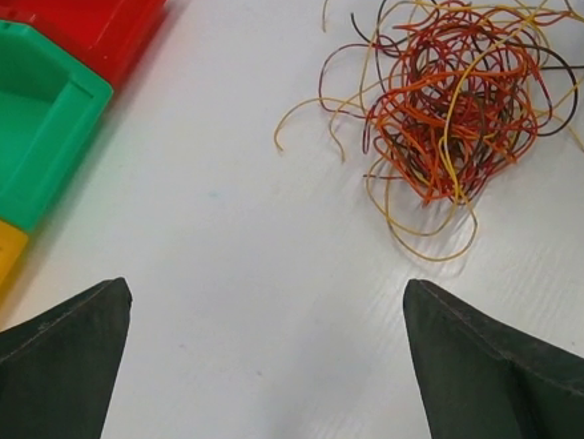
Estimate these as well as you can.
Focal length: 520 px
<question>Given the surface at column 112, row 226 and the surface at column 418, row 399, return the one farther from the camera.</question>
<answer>The surface at column 112, row 226.</answer>
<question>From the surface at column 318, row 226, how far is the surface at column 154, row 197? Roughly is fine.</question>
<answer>~0.12 metres.</answer>
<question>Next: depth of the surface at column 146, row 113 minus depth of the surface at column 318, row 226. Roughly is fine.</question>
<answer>~0.06 metres.</answer>
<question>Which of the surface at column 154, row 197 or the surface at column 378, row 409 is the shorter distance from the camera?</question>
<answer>The surface at column 378, row 409.</answer>
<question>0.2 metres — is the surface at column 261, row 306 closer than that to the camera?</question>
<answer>No.</answer>
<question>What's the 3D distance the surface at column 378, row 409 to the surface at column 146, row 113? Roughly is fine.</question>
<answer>~0.27 metres.</answer>
